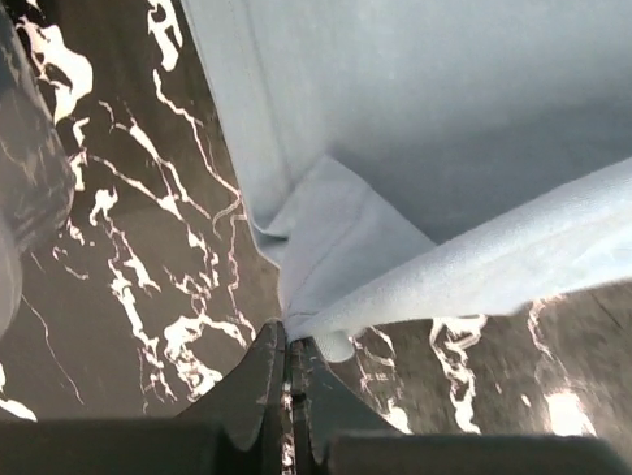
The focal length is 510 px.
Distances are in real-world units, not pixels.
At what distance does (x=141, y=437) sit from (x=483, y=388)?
9.38 inches

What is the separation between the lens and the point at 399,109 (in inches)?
8.17

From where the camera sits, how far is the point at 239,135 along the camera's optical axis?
222 millimetres

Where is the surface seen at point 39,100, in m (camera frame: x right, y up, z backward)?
(-0.124, 0.061, -0.225)

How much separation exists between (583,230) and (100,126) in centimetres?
20.1

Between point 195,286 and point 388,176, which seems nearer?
point 388,176

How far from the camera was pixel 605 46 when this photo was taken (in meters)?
0.189

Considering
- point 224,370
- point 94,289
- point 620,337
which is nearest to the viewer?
point 224,370

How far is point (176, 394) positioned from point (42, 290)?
94 mm

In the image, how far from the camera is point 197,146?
0.744 feet

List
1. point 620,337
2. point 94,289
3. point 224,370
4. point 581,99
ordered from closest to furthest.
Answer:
1. point 224,370
2. point 581,99
3. point 620,337
4. point 94,289

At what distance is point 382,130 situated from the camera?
21.2cm

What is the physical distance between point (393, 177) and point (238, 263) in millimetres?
84

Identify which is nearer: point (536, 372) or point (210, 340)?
point (536, 372)

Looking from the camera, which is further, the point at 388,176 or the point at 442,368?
the point at 442,368

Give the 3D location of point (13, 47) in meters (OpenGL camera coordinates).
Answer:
(-0.132, 0.083, -0.220)

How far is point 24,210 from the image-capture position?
0.798 ft

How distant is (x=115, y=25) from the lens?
21.3 cm

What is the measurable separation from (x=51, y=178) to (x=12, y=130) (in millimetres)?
27

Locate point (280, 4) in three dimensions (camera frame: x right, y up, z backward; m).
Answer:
(-0.014, 0.089, -0.200)

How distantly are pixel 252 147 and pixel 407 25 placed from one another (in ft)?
0.257

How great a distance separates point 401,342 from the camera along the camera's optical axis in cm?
24.7

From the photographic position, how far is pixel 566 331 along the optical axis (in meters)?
0.231
